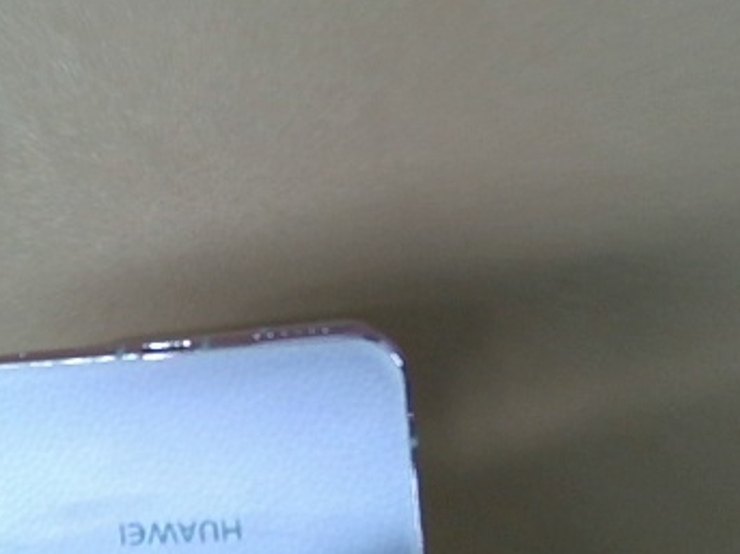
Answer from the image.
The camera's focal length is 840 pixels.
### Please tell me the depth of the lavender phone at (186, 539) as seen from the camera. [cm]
about 12.8 cm

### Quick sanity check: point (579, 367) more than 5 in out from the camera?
yes

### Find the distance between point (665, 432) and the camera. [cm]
about 19.4 cm

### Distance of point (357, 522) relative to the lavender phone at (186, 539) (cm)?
about 2.7 cm

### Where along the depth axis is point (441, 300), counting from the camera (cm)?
about 18.4 cm

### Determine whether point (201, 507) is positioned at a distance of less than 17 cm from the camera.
yes

